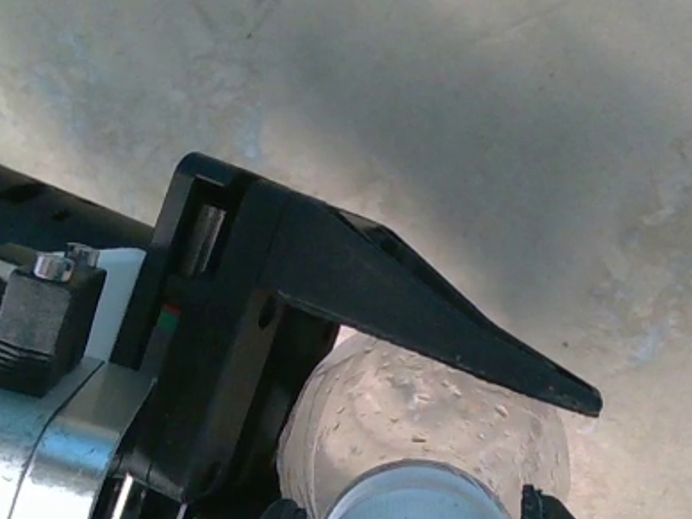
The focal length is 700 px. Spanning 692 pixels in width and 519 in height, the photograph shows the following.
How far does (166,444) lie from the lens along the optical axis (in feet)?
0.485

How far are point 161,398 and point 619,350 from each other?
0.792 feet

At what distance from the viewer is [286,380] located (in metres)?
0.185

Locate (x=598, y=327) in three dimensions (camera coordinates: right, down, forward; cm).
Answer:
(12.1, 3.2, 32.4)

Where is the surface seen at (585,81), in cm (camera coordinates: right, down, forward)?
(11.6, -8.6, 33.2)

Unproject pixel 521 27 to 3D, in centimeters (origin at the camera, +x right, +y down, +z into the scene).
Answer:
(8.6, -11.4, 34.2)

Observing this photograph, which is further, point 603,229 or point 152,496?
point 603,229

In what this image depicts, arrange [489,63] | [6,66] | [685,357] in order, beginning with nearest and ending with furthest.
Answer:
1. [685,357]
2. [489,63]
3. [6,66]

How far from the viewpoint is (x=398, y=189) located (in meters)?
0.355

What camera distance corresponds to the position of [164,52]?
0.395 meters

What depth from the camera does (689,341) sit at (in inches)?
12.29

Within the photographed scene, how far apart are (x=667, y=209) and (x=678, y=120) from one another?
42mm

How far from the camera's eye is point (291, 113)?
0.373 metres

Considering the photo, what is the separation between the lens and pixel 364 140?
0.361 m

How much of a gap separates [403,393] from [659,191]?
0.713ft

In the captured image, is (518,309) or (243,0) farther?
(243,0)

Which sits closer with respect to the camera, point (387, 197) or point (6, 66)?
point (387, 197)

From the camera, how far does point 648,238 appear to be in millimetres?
320

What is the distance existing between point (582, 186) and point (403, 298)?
8.52 inches

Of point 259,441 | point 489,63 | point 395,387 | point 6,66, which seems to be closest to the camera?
point 395,387

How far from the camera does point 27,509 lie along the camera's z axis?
0.088m

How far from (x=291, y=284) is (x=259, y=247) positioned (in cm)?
1.0
